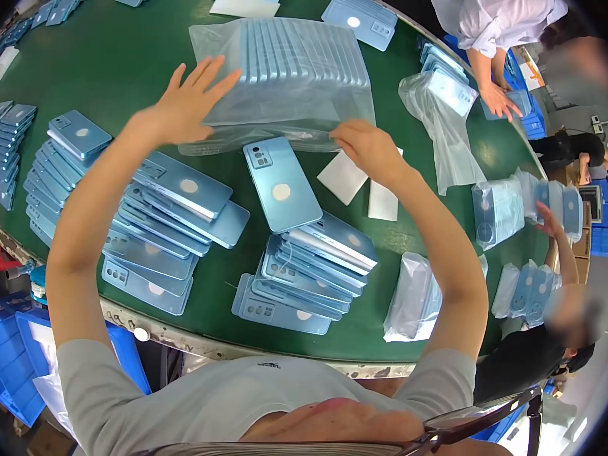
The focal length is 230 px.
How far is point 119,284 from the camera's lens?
0.961 feet

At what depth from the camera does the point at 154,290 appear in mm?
310

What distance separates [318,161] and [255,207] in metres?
0.135

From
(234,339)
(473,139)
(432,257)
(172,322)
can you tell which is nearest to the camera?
(432,257)

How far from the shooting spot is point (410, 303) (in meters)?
0.421

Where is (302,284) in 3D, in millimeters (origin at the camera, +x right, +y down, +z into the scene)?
(-3, 87, 357)

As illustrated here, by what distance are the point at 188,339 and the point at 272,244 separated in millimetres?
234

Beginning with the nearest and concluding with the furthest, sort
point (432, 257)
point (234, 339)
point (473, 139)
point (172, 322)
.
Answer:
point (432, 257) → point (172, 322) → point (234, 339) → point (473, 139)

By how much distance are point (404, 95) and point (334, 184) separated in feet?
1.046

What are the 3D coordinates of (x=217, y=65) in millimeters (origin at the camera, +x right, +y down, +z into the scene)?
(-129, -250, 274)

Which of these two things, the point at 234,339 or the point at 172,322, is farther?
the point at 234,339

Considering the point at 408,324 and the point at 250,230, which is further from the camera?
the point at 408,324

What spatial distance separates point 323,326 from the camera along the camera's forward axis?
1.304ft

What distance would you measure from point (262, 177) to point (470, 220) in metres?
0.582

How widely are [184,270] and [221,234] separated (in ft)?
0.263

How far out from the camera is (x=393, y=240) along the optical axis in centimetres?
45.8

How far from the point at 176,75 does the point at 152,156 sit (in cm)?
13.4

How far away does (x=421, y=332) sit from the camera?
0.393 metres

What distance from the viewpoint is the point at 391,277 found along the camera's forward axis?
1.516ft

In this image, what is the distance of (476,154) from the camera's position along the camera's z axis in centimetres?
56.1

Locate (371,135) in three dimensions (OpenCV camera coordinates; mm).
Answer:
(99, -134, 313)

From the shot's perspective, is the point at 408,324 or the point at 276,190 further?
the point at 408,324

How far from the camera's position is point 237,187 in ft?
1.202
